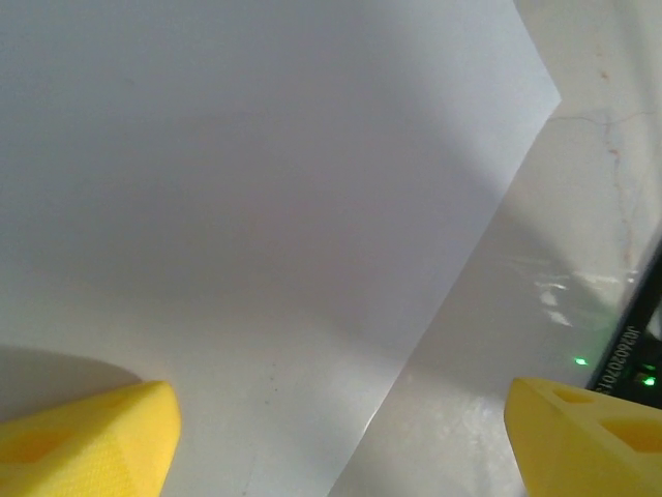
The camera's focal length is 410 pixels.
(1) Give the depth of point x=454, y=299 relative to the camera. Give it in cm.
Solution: About 14.5cm
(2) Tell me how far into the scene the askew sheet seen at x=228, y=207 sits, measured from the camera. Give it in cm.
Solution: About 9.7cm
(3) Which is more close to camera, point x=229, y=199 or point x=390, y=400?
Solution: Point x=229, y=199
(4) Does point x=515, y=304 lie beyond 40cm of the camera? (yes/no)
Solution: No
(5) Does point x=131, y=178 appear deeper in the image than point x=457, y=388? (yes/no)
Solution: No
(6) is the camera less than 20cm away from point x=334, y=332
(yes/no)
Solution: Yes
